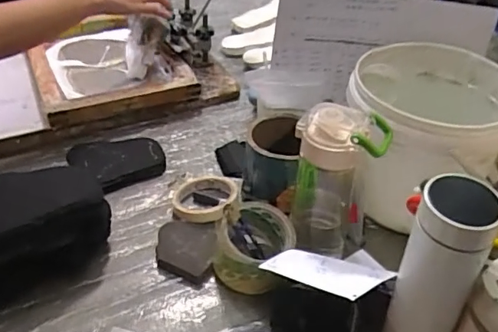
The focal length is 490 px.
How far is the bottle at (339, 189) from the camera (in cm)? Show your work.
Edge pixels: (349, 107), (312, 252)
Physical size ~ 18.0 cm
Apparent size = sqrt((349 - 312)**2 + (252 - 107)**2) = 150 px
Depth = focal length * physical size / apparent size = 490 * 18.0 / 150 = 58.8 cm
